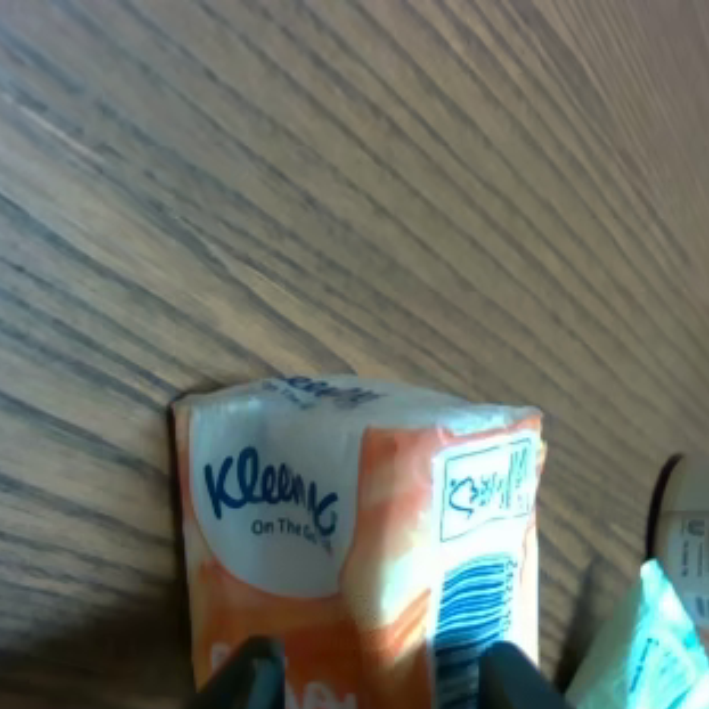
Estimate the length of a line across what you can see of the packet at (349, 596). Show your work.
Real size ≈ 5.1 cm
Opposite edges: (190, 595), (534, 599)
Size in the image = √((534 - 190)² + (599 - 595)²) = 344 px
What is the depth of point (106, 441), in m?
0.11
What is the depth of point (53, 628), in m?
0.10
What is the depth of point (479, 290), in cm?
18.1
